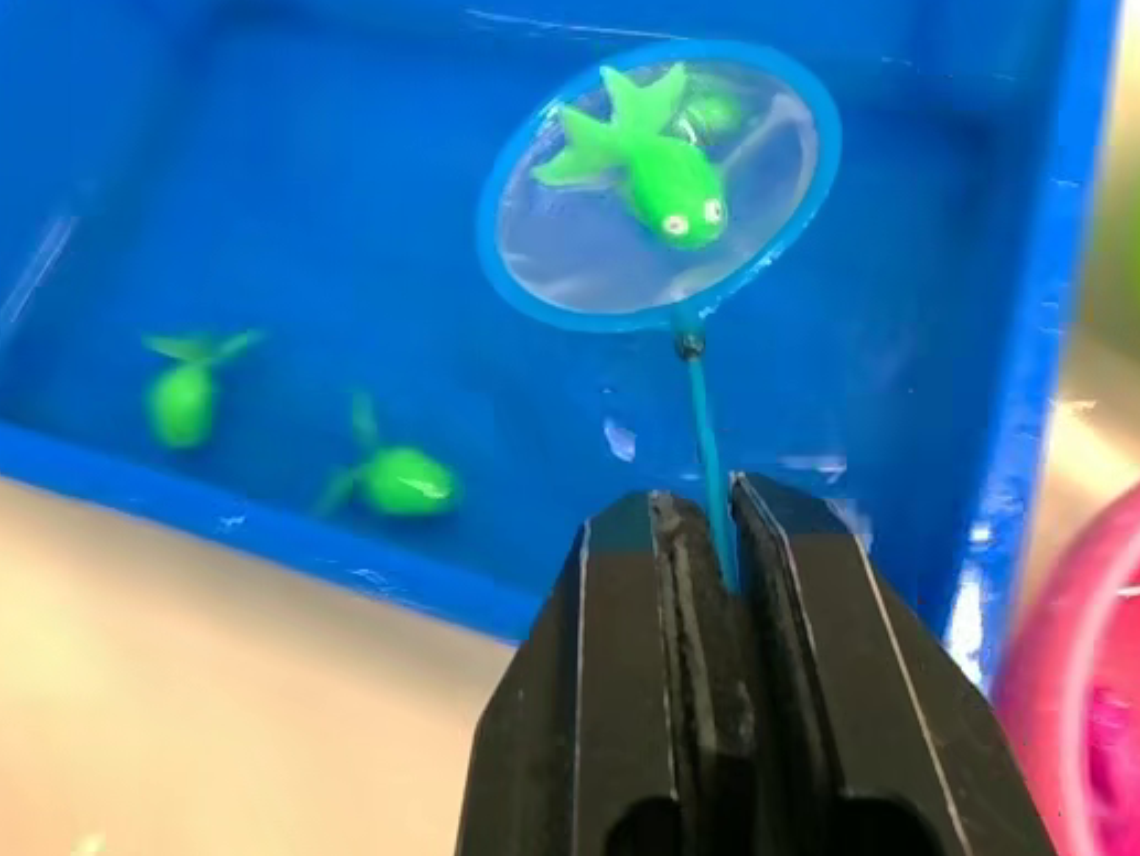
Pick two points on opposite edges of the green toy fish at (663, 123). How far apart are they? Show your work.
Actual size ≈ 2.9 cm
Edge pixels: (627, 199), (687, 73)
Apparent size = √((687 − 627)² + (199 − 73)²) = 140 px
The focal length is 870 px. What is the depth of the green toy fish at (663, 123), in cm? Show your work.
Distance = focal length × actual size / apparent size = 870 × 2.9 / 140 = 18.0 cm
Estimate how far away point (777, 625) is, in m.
0.07
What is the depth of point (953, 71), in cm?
21.8
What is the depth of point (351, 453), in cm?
22.2
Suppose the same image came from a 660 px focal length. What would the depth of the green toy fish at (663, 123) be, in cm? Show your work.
Distance = focal length × actual size / apparent size = 660 × 2.9 / 140 = 13.7 cm
